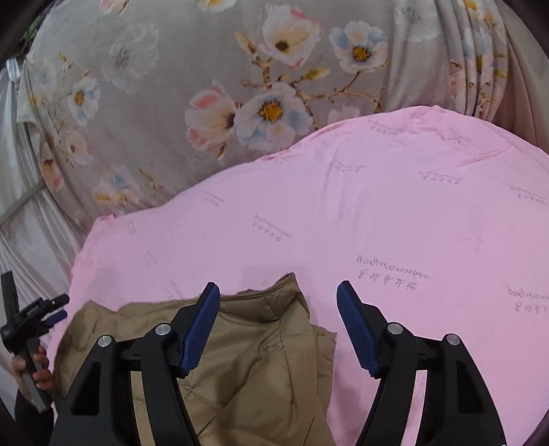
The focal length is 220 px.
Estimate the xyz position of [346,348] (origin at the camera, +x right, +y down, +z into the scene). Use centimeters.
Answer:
(7.1, 12.4, 17.8)

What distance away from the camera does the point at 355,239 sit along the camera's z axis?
0.289m

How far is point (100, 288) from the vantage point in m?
0.468

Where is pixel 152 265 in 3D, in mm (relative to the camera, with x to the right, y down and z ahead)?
(-301, 102, 465)

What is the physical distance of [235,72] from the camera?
45.8cm

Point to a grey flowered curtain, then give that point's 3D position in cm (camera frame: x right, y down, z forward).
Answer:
(193,74), at (-21.7, -39.8, 44.5)

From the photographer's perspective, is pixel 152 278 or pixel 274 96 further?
pixel 274 96

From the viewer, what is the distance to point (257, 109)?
54.6 centimetres

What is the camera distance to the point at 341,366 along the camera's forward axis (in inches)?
6.52

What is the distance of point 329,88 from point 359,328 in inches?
23.87

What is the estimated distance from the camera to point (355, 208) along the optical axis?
0.339 m

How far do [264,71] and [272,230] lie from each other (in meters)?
0.420

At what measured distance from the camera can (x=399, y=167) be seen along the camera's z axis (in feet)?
1.254

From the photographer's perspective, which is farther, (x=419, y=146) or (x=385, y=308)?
(x=419, y=146)

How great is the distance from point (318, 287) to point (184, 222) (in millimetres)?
423

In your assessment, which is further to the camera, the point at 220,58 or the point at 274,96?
the point at 274,96

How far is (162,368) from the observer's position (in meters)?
0.051

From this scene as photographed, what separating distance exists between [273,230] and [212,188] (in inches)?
11.81
